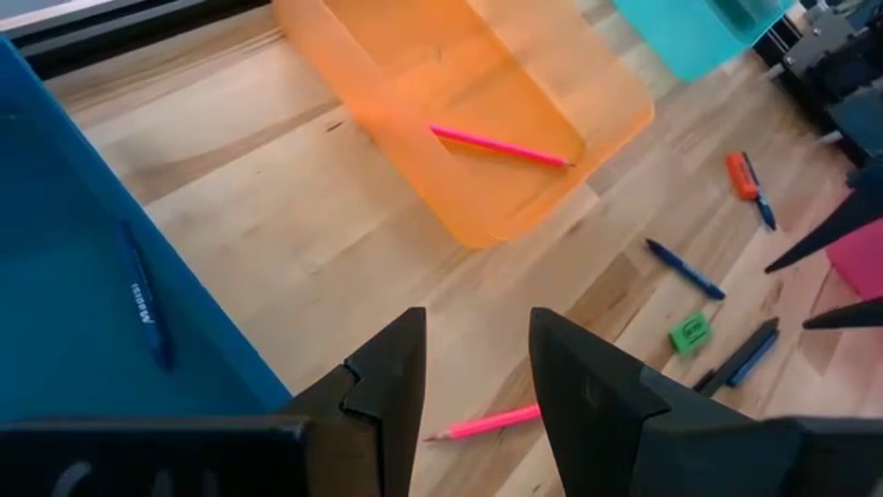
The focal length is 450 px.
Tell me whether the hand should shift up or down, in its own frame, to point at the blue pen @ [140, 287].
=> The gripper should go down.
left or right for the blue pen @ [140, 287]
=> Confirmed: left.
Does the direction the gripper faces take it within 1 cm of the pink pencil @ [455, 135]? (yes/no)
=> no
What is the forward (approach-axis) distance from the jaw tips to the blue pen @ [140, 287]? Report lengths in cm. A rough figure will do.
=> Roughly 12 cm ahead of the tips.
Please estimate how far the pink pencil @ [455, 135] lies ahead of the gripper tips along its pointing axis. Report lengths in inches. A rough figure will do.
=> Estimated 10 in.
